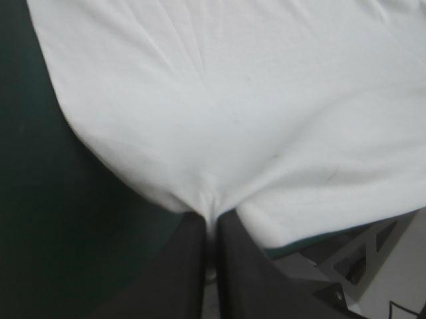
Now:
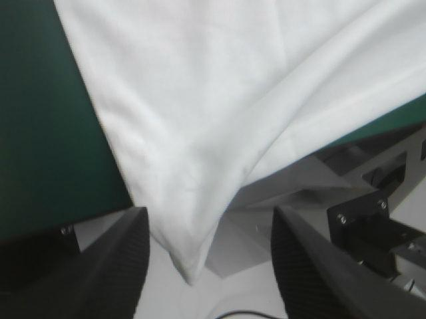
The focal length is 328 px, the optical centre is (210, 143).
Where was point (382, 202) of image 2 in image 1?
[338, 293]
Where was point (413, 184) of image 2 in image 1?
[376, 271]
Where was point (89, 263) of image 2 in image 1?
on the gripper
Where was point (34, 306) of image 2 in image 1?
on the gripper
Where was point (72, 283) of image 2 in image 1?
on the gripper
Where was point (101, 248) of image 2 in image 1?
on the gripper
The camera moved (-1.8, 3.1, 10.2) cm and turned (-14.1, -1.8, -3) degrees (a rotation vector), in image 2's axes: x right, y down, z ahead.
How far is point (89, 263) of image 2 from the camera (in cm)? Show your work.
Same point in image 1: it moves with the camera, so can't triangulate
Estimated depth ~ 7.9 cm
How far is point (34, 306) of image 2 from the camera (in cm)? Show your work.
Same point in image 1: it moves with the camera, so can't triangulate
Estimated depth ~ 6.1 cm
